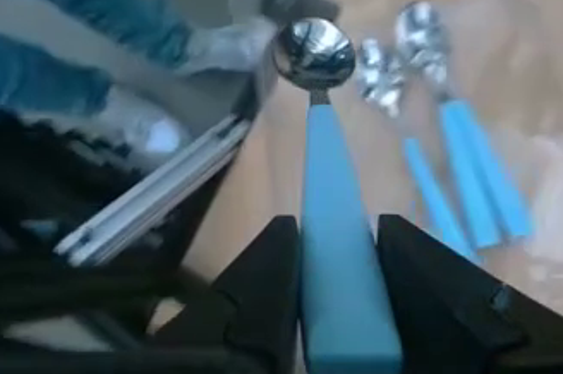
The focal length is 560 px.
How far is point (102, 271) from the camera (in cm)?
32.1
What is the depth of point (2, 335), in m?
0.249
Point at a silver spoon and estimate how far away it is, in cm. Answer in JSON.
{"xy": [490, 193], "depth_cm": 32.4}
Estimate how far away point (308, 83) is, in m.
0.185
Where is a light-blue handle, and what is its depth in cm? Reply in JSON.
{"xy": [349, 328], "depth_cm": 7.9}
